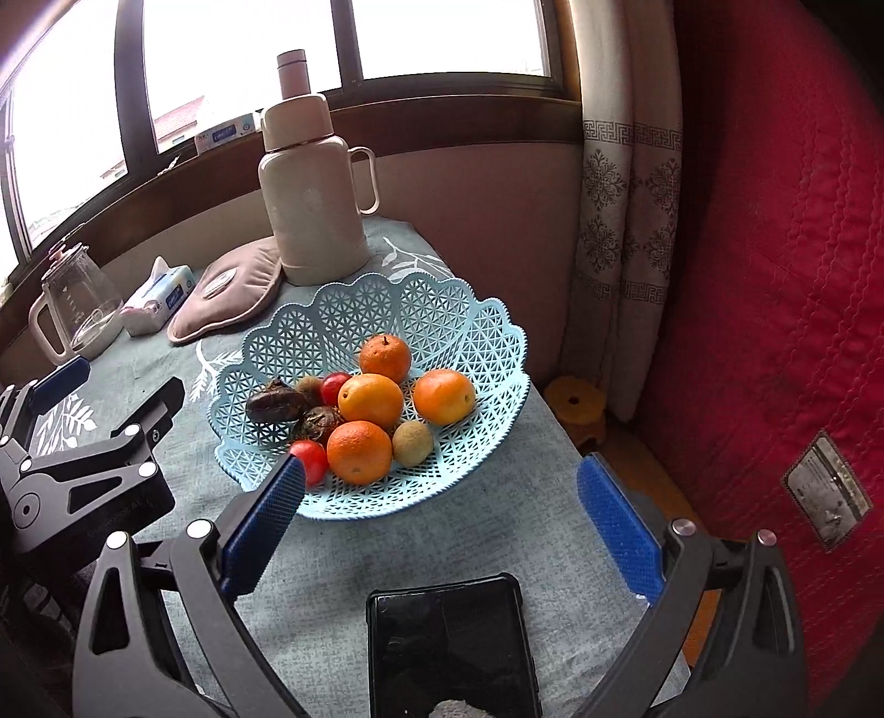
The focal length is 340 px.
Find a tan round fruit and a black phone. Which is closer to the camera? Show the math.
Tan round fruit: pixel (412, 443), depth ≈ 19.8 cm
Black phone: pixel (451, 652), depth ≈ 11.3 cm
Comparison: 11.3 < 19.8
Closer: black phone
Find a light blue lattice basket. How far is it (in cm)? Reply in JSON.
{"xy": [464, 331], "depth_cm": 26.4}
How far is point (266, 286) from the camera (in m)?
0.376
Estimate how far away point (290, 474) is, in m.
0.100
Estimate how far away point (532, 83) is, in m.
0.626
